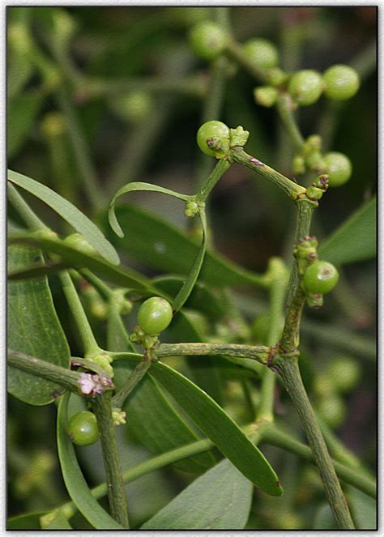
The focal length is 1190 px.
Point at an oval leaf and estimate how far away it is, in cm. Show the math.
Pixel: (176, 249)
Opposite edges: (119, 220), (265, 285)
Size in pixels = √((265 - 119)² + (285 - 220)²) = 160 px
Physical size ≈ 3.2 cm
Distance from the camera = focal length · physical size / size in pixels = 1190 · 3.2 / 160 = 23.8 cm
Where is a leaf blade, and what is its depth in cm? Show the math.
Pixel: (33, 331)
Opposite edges: (23, 247), (40, 404)
Size in pixels = √((40 - 23)² + (404 - 247)²) = 158 px
Physical size ≈ 2.7 cm
Distance from the camera = focal length · physical size / size in pixels = 1190 · 2.7 / 158 = 20.3 cm
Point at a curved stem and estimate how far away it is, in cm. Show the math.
Pixel: (314, 439)
Opposite edges: (280, 356), (348, 528)
Size in pixels = √((348 - 280)² + (528 - 356)²) = 185 px
Physical size ≈ 3.1 cm
Distance from the camera = focal length · physical size / size in pixels = 1190 · 3.1 / 185 = 19.9 cm
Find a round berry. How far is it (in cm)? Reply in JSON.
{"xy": [208, 40], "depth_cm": 26.7}
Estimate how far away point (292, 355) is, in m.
0.193
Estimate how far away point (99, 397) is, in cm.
19.2
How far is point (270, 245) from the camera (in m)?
0.338
